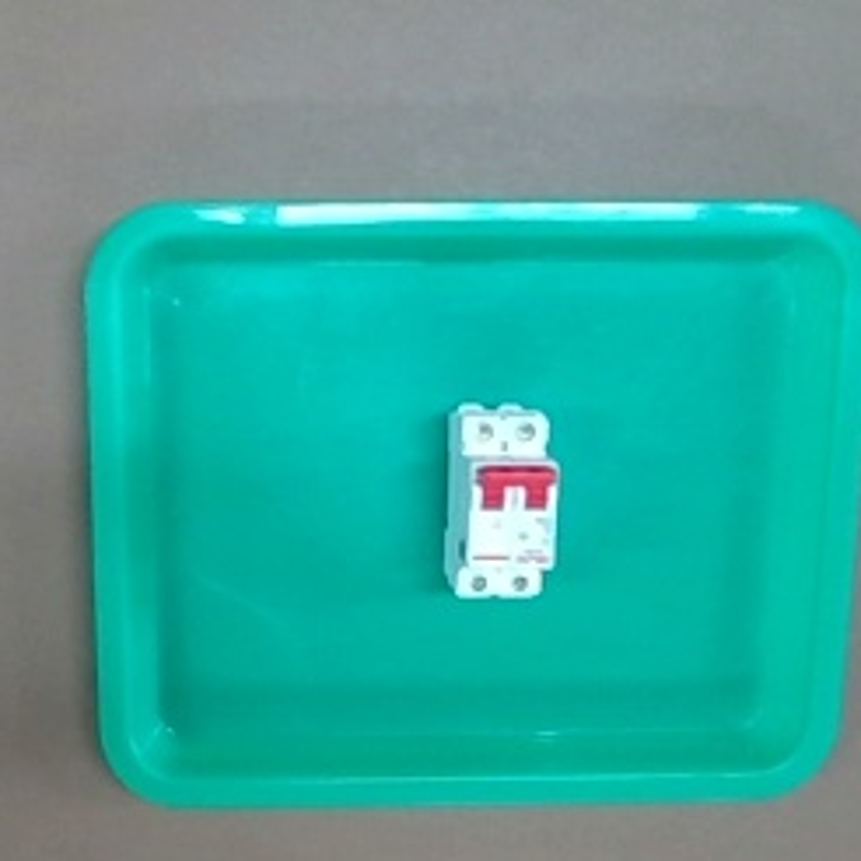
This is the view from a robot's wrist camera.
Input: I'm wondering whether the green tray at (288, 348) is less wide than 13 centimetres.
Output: nope
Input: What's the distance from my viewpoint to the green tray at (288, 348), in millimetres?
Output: Roughly 592 millimetres.
